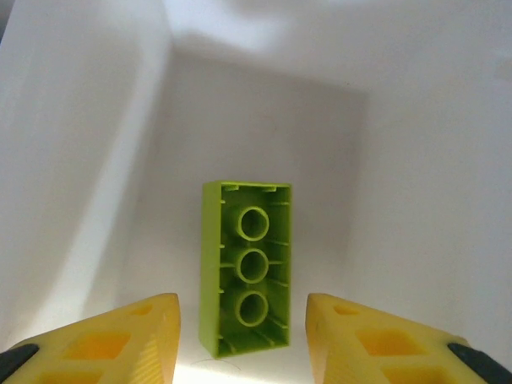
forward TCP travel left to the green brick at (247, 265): 3.6 cm
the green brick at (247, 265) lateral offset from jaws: 0.2 cm to the right
